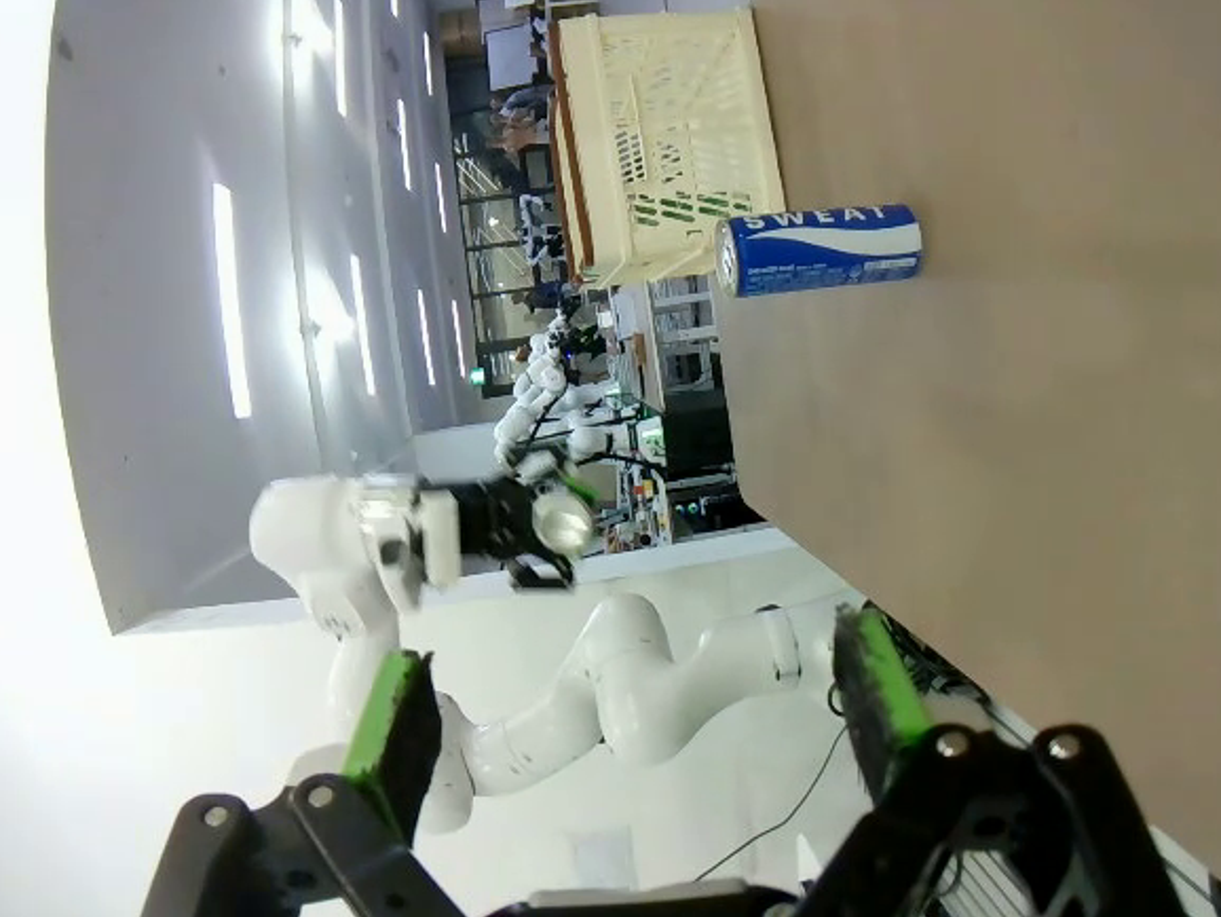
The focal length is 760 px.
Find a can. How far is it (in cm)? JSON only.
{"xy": [795, 250], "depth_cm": 45.7}
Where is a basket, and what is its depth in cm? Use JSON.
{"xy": [668, 134], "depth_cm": 69.2}
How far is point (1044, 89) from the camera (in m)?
0.308
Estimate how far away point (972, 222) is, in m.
0.405
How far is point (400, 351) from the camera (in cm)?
557.9
